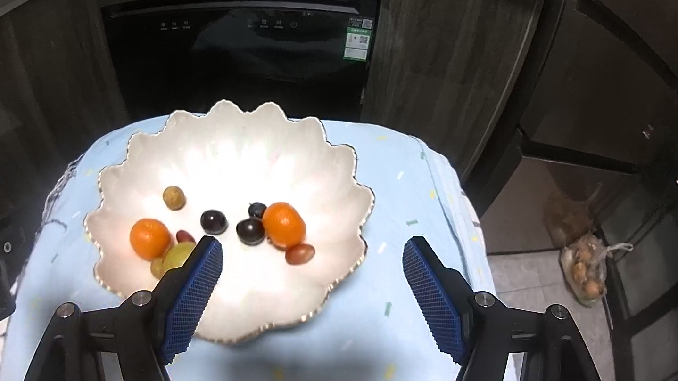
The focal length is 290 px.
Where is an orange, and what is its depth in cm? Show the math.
Location: (283, 224)
Opposite edges: (269, 205), (296, 244)
Apparent span = sqrt((296 - 269)^2 + (244 - 205)^2) = 47 px
Real span ≈ 4.5 cm
Distance = focal length * real span / apparent span = 290 * 4.5 / 47 = 27.8 cm
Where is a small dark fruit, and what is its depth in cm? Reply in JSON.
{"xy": [249, 231], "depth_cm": 27.6}
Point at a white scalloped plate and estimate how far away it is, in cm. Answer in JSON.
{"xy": [231, 158], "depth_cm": 35.8}
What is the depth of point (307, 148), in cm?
34.2
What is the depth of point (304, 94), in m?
0.592
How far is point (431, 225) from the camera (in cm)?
31.6
